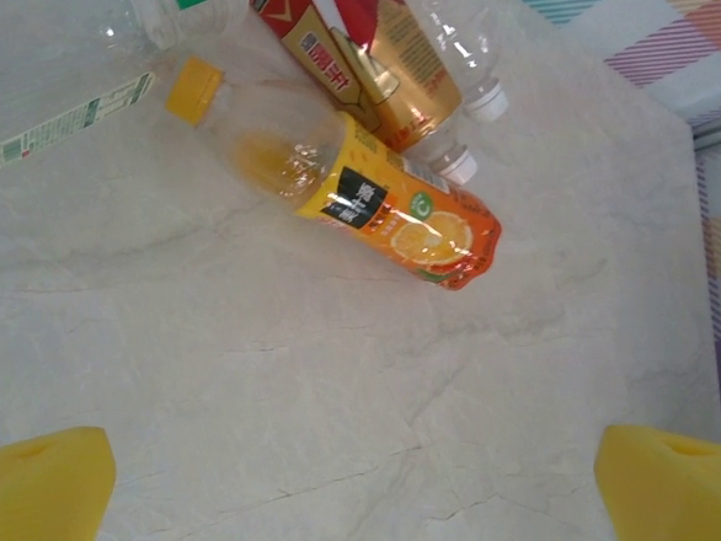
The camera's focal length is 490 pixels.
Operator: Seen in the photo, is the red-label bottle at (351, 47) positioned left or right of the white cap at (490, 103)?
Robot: Left.
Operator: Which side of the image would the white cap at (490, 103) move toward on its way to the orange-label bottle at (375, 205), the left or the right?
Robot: Left.
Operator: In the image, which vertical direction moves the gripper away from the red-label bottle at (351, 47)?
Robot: Down.
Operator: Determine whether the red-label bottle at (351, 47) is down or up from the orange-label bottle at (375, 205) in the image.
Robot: Up.
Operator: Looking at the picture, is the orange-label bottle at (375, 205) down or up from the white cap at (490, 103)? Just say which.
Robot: Down.
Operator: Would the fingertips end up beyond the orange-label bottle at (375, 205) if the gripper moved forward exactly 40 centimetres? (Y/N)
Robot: Y.
